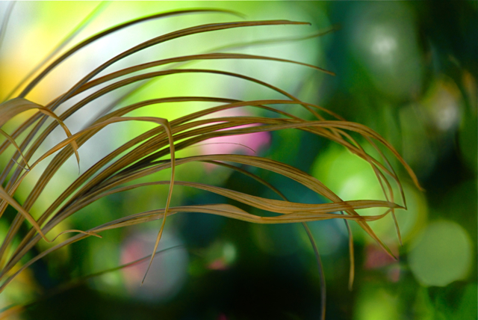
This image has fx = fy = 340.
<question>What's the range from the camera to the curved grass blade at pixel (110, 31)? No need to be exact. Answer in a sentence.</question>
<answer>I'd estimate 0.22 metres.</answer>
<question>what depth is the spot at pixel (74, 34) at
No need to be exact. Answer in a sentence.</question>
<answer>That's 0.31 metres.</answer>
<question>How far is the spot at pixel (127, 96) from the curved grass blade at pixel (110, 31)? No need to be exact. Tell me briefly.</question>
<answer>Estimated: 0.09 metres.</answer>
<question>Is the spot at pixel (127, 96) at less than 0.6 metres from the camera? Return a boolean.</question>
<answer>true</answer>
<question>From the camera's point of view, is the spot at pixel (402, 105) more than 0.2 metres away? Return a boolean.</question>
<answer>true</answer>
